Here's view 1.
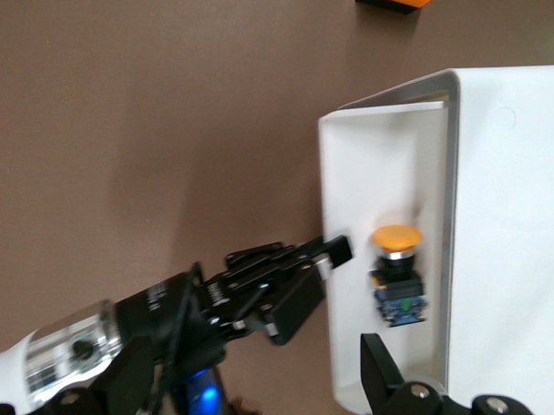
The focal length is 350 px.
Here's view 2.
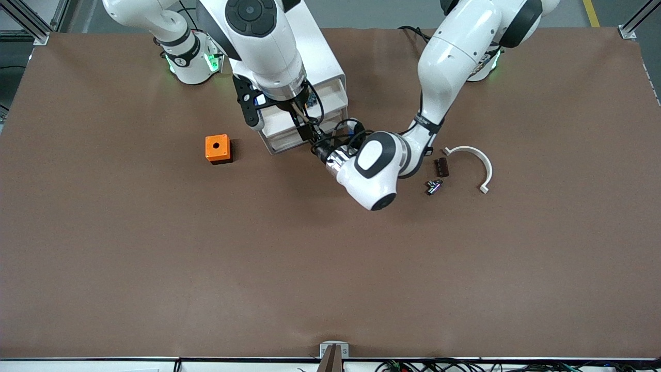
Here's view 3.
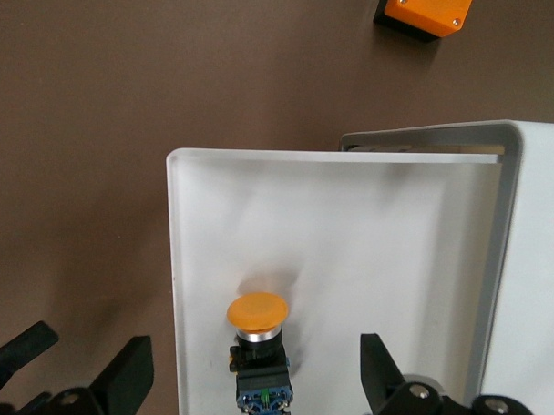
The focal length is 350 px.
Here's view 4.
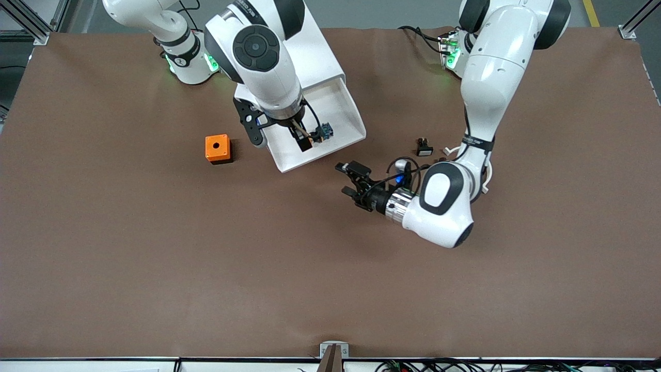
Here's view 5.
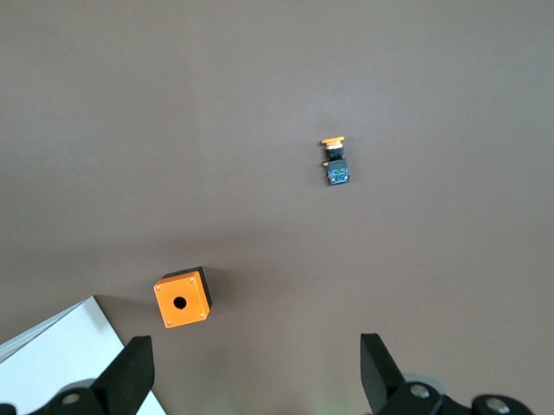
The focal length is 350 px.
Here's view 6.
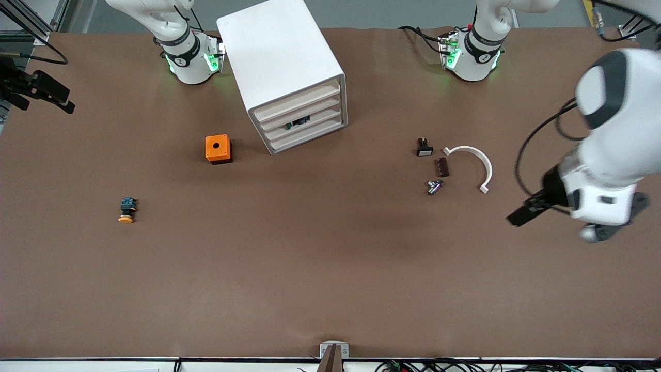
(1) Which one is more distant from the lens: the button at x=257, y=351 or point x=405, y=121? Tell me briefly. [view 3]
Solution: Point x=405, y=121, I'd say.
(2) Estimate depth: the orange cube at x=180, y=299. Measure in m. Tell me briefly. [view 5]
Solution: It's about 0.595 metres away.
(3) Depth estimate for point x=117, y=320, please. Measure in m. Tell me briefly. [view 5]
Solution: Looks like 0.653 metres.
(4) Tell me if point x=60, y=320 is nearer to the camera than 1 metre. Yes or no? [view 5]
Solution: Yes
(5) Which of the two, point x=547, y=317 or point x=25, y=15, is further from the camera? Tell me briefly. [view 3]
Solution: Point x=25, y=15, it's more distant.
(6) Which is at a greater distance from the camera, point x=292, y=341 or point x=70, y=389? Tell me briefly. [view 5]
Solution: It's point x=292, y=341.
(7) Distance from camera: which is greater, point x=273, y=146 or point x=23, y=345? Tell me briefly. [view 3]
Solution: Point x=273, y=146 is further away.
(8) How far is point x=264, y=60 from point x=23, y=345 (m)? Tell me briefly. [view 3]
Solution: Straight line: 0.376 metres.
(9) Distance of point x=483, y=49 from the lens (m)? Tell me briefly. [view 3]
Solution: Point x=483, y=49 sits about 0.438 metres away.
